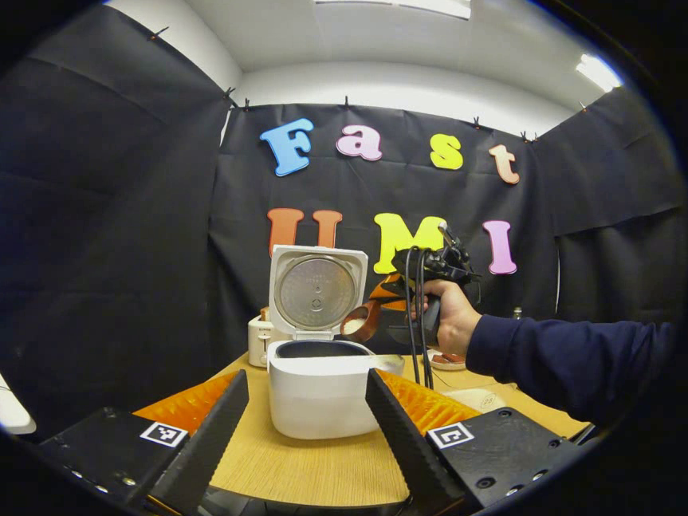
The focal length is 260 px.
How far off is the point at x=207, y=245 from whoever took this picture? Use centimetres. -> 97.2 centimeters
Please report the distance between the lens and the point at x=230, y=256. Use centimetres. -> 98.0 centimeters
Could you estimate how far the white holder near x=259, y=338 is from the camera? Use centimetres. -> 65.3 centimeters
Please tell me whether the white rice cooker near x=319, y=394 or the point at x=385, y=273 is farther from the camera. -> The point at x=385, y=273
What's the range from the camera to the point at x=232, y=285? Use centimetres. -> 99.1 centimeters
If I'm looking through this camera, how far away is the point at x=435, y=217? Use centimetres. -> 112.3 centimeters
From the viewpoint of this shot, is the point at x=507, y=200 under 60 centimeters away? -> No
